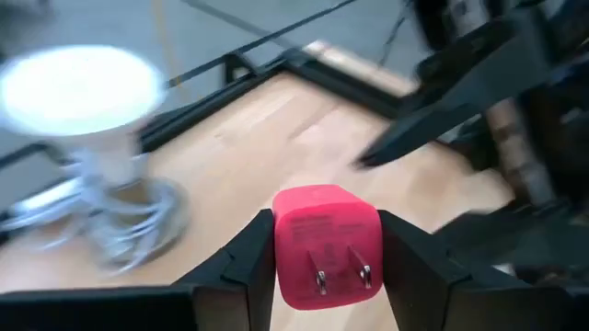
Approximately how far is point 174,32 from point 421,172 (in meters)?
2.552

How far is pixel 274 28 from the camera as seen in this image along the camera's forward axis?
2.794m

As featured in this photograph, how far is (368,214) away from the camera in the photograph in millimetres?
92

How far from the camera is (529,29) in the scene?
109mm

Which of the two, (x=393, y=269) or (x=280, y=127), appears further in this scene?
(x=280, y=127)

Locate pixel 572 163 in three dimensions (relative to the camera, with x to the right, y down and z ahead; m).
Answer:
(0.120, -0.002, 0.128)

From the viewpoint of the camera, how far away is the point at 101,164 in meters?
0.217

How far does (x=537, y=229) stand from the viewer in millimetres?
118

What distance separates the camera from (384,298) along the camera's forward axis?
0.299 metres

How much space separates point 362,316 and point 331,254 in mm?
231

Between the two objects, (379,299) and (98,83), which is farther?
(379,299)

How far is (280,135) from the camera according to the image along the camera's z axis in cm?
44.3

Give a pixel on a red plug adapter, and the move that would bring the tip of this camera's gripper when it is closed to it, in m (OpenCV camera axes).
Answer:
(324,241), offset (-0.002, 0.003, -0.020)

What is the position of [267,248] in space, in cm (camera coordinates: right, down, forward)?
(-0.8, 2.3, 8.4)

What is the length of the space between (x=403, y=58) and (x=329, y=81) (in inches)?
99.06

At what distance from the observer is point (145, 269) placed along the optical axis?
0.279 meters

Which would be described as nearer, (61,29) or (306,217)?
(306,217)

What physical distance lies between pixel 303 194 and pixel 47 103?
16.4 cm
